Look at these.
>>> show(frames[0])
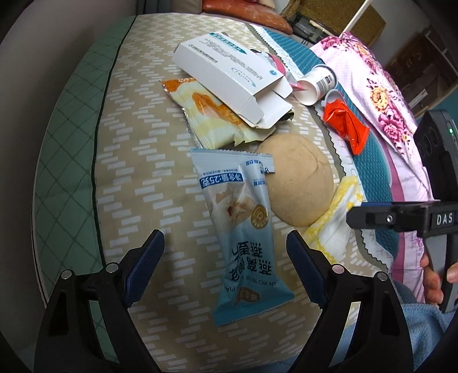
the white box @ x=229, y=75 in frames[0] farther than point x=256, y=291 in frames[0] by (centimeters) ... 3
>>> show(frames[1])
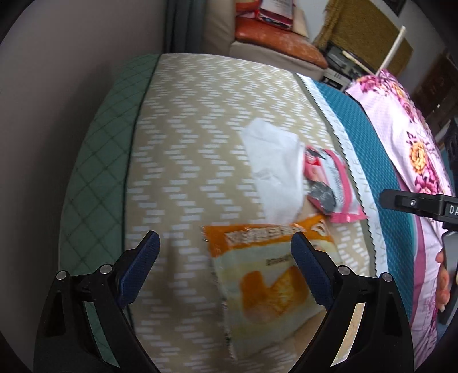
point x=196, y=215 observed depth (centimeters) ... 15
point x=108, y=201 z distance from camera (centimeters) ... 14
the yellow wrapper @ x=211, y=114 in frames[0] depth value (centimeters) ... 15
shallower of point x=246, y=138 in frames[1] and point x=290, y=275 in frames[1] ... point x=290, y=275 in frames[1]
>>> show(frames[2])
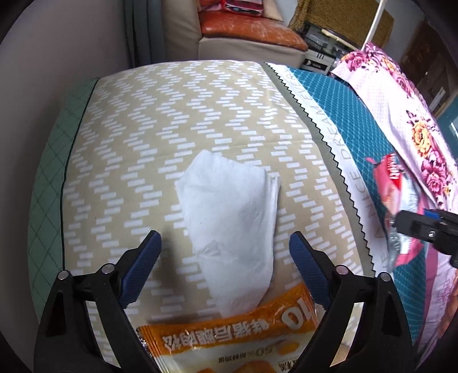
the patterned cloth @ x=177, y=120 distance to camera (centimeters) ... 17
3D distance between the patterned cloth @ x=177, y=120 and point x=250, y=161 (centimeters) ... 9
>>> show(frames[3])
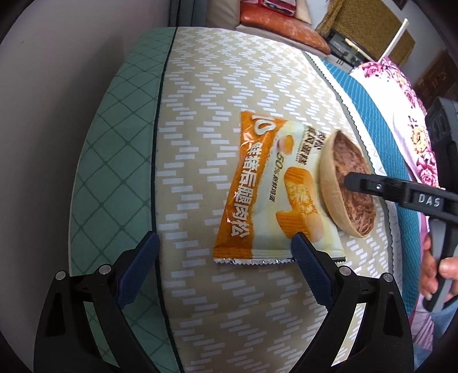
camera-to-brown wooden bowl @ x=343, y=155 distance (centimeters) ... 14
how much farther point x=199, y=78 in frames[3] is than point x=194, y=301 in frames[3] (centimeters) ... 8
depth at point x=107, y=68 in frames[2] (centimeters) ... 44
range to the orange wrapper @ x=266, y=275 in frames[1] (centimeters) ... 12
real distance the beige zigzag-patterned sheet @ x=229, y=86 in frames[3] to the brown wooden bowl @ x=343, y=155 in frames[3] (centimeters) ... 15
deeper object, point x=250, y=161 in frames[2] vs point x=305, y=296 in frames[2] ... point x=250, y=161 in frames[2]
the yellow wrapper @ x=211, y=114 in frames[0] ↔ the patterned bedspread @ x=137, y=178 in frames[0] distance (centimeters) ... 9
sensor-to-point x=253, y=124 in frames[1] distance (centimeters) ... 21
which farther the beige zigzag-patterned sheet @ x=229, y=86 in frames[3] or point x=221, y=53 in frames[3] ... point x=221, y=53 in frames[3]
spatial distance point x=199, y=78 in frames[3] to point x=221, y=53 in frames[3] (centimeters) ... 8
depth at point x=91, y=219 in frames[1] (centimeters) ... 13
